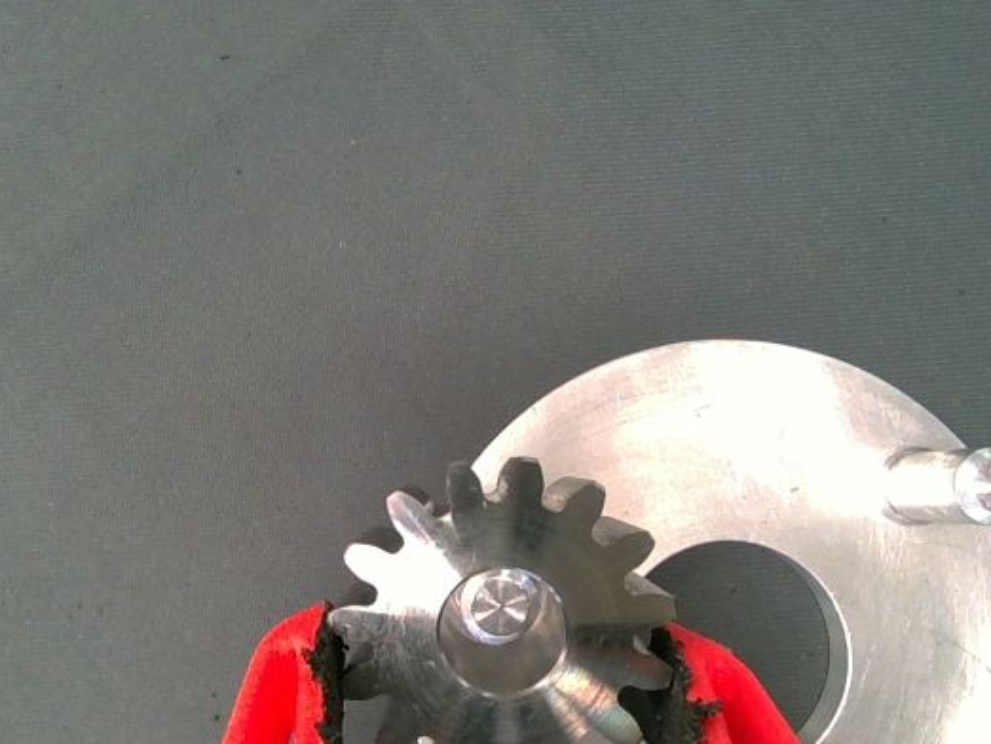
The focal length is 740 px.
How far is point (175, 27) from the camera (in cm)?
16.8
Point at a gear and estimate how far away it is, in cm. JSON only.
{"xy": [502, 627], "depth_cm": 8.6}
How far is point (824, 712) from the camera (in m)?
0.156
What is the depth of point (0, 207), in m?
0.167
